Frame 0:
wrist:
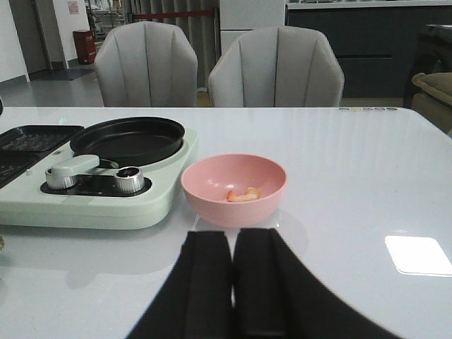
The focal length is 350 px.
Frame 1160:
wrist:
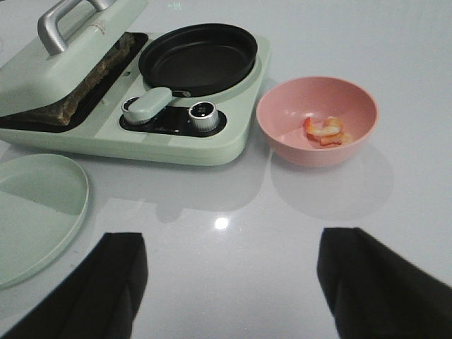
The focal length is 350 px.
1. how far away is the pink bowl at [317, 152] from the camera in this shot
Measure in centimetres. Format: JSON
{"answer_cm": 35}
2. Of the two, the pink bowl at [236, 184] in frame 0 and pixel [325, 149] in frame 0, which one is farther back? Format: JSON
{"answer": "pixel [325, 149] in frame 0"}
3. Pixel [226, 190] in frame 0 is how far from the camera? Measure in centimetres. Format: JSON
{"answer_cm": 48}
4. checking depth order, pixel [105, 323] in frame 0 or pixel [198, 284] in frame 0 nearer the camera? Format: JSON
{"answer": "pixel [198, 284] in frame 0"}
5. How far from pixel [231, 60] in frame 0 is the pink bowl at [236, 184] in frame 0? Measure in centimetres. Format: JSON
{"answer_cm": 89}
